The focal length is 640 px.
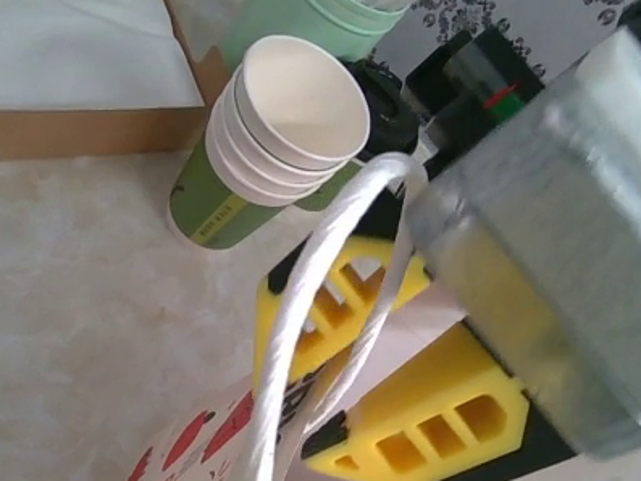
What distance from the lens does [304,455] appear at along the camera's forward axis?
16.9 cm

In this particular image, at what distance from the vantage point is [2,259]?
15.39 inches

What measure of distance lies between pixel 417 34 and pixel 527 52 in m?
0.125

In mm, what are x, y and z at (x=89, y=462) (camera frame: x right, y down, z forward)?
(-140, 135, 363)

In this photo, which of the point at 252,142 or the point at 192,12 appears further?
the point at 192,12

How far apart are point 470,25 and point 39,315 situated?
0.546 metres

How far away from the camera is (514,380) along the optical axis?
14.2cm

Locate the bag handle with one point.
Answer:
[273,362]

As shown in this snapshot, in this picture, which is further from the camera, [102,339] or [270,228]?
[270,228]

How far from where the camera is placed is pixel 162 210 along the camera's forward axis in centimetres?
48.0

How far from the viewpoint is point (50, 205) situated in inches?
16.84

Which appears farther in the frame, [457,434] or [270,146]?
[270,146]

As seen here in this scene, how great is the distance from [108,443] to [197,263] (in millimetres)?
153

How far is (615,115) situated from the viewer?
0.318 feet

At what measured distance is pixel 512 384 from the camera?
14.2cm

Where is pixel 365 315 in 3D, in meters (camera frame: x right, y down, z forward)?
(0.011, 0.019, 0.158)

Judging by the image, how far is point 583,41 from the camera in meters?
0.665

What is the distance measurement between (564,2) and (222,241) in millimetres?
427
